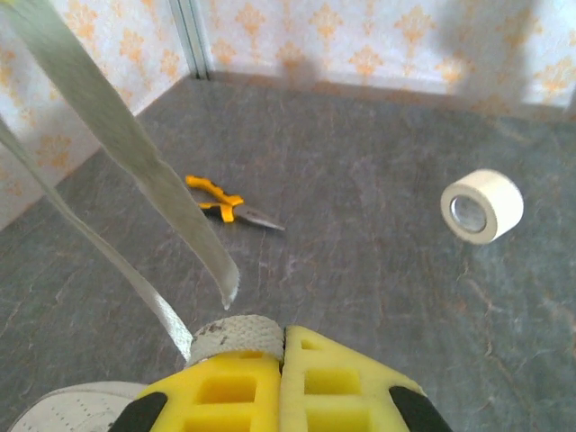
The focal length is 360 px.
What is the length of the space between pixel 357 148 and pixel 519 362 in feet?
1.037

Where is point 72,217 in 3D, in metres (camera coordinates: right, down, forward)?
(-0.265, 0.001, 0.441)

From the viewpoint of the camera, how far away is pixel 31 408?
24.7 centimetres

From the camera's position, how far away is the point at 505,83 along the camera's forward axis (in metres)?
0.552

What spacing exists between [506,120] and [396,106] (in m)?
0.158

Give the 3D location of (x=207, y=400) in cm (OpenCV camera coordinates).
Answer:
(-1.4, 3.4, 6.4)

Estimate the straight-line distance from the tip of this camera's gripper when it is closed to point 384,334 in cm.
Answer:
24.5

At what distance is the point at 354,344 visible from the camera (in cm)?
30.8

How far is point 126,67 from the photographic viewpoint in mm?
582

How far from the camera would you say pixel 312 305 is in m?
0.337

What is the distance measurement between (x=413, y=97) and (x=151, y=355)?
22.59 inches

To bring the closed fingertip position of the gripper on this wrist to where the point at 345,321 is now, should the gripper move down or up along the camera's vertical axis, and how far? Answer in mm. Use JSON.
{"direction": "down", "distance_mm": 61}

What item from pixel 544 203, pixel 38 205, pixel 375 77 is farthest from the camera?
pixel 375 77

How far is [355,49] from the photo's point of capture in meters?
0.605

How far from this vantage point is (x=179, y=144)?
0.544 m

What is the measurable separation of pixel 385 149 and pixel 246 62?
1.218 feet

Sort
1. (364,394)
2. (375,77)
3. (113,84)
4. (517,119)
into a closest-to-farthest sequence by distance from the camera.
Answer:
(364,394) < (517,119) < (113,84) < (375,77)

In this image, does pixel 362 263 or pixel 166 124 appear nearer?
pixel 362 263

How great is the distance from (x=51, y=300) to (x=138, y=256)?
95 millimetres

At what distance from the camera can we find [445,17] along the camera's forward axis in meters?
0.521

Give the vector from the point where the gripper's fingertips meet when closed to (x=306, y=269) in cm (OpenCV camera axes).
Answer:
(2.2, 2.0, 27.3)

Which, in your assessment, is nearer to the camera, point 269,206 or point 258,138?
point 269,206

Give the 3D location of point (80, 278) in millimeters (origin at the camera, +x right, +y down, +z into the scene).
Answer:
(-221, 67, 383)

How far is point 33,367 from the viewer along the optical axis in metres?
0.318

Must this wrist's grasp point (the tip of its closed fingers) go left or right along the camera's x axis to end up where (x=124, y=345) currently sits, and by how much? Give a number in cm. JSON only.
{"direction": "left", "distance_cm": 14.9}

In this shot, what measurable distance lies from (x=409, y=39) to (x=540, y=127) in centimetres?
23.5

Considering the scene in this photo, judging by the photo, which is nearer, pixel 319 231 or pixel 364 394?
pixel 364 394
